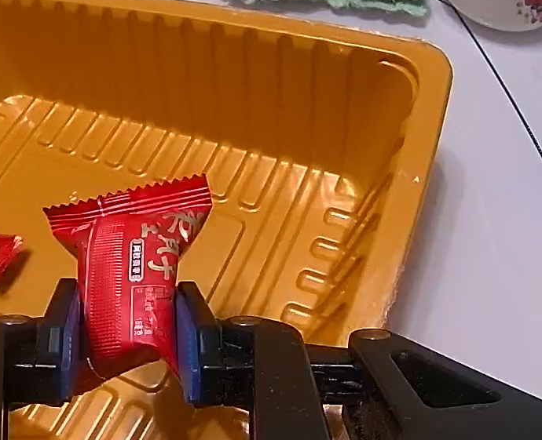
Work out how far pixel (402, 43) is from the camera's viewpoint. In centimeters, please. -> 22.2cm.
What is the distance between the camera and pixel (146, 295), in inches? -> 5.2in.
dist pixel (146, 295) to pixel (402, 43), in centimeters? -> 14.9cm.
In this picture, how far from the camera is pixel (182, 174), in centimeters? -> 28.1cm.
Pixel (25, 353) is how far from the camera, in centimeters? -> 9.0cm.
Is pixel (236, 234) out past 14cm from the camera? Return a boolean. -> True
